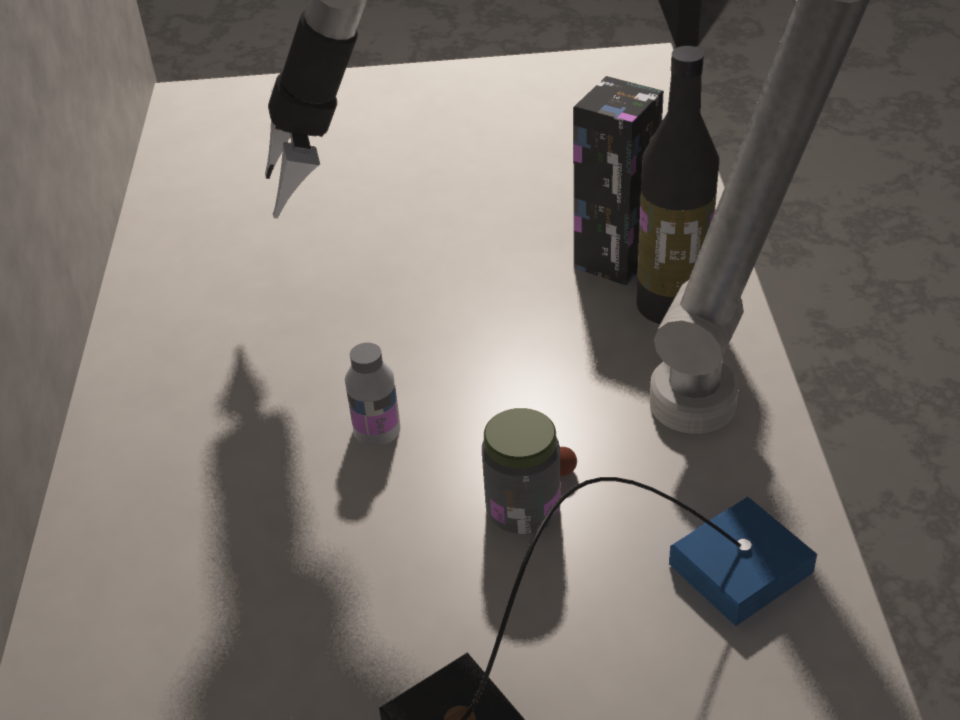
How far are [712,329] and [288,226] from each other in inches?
23.56

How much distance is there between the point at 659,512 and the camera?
3.734ft

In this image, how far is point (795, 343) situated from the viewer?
7.710 feet

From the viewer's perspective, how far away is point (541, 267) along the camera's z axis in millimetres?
1418

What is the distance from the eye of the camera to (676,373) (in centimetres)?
119.1

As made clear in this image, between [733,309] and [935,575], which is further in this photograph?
[935,575]

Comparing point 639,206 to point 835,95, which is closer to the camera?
point 639,206

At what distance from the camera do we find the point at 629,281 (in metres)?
1.387

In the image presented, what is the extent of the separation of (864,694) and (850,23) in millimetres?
518

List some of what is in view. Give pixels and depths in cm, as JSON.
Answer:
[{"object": "box", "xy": [611, 175], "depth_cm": 130.1}, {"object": "bottle", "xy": [372, 396], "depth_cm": 117.6}]

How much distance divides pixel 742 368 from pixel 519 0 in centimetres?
242.3

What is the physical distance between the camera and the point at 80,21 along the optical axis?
4.719 ft

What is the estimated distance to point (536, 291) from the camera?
1.386m

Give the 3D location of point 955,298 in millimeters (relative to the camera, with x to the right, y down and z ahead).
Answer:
(927, -120, 2423)

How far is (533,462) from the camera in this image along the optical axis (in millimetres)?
1064

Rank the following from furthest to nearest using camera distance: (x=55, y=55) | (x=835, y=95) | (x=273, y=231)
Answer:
1. (x=835, y=95)
2. (x=273, y=231)
3. (x=55, y=55)

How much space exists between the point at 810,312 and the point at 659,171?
1.293 meters

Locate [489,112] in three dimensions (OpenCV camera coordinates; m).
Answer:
(0.013, -0.334, 1.677)
